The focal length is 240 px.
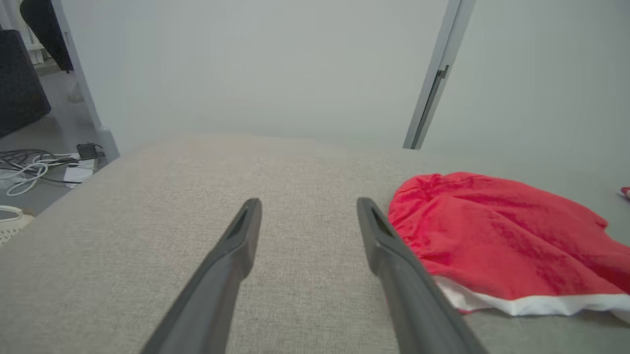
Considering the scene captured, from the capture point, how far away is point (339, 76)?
0.680 metres

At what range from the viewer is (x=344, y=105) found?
0.722 metres

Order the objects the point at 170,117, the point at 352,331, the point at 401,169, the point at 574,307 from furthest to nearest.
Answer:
the point at 170,117
the point at 401,169
the point at 574,307
the point at 352,331

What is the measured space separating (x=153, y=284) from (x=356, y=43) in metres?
0.663

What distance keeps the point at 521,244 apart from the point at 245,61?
2.266ft

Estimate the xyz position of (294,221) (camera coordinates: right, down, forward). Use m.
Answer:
(-0.021, 0.056, 0.266)

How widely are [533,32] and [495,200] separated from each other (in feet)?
2.125

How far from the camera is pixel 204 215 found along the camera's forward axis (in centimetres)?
26.6

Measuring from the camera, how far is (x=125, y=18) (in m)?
0.608

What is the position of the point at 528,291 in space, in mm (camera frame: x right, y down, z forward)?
(188, 106, 203)

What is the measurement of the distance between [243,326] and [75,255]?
0.178 meters

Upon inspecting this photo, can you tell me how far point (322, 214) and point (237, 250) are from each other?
20.7cm

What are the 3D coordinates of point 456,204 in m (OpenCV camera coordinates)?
(0.146, 0.035, 0.248)

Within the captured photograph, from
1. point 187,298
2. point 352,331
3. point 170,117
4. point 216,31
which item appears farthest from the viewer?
point 170,117

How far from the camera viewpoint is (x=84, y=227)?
0.246m

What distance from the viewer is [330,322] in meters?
0.183

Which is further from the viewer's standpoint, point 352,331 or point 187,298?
point 352,331

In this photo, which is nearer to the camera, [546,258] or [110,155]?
[546,258]

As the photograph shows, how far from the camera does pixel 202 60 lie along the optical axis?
661 millimetres

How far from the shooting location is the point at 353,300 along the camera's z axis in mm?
198

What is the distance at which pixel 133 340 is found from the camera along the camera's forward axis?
163 mm

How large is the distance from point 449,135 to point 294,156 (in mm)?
597

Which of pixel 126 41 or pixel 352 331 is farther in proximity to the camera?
pixel 126 41
